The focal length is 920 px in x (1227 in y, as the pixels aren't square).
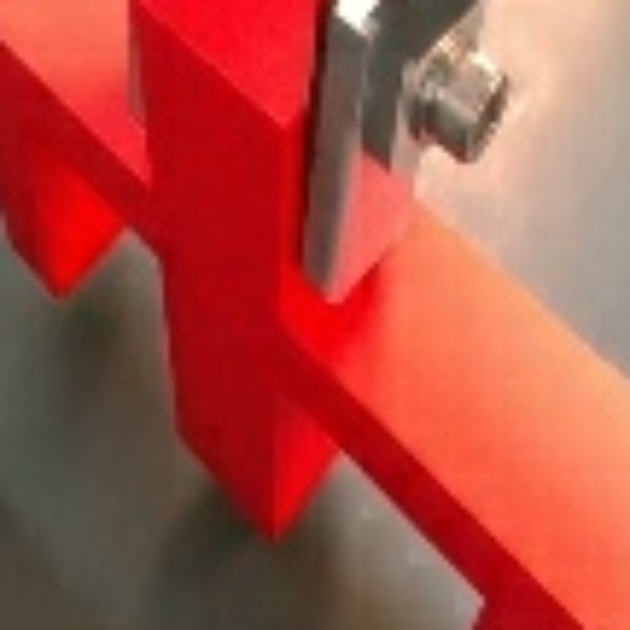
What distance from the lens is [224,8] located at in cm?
13.7

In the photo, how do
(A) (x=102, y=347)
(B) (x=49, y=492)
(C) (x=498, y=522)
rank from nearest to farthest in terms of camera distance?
1. (C) (x=498, y=522)
2. (B) (x=49, y=492)
3. (A) (x=102, y=347)

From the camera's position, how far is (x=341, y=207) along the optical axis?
0.13m

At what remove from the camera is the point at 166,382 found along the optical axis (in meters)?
0.23

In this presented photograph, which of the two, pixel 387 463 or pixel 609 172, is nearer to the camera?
pixel 387 463

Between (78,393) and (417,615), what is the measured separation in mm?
93

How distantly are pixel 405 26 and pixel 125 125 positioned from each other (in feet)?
0.24

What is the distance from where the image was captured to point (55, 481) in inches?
8.55

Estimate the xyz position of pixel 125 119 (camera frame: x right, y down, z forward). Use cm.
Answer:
(-3.6, -2.8, 17.2)

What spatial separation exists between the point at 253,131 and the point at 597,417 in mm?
65

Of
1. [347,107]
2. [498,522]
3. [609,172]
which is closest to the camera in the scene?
[347,107]

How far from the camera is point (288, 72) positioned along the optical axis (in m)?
0.13

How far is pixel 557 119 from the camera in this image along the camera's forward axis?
283 millimetres

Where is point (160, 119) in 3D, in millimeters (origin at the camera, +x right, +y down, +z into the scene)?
(-26, -24, 151)

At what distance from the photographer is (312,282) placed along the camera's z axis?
0.14 meters

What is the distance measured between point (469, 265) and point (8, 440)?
12.2cm

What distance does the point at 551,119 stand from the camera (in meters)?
0.28

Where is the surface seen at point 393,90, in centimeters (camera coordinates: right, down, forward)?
(1.0, -2.1, 11.8)

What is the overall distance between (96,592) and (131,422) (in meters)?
0.04

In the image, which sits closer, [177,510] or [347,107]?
[347,107]

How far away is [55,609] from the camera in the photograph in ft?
0.63

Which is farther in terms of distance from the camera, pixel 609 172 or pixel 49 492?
pixel 609 172

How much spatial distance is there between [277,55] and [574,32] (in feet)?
0.64
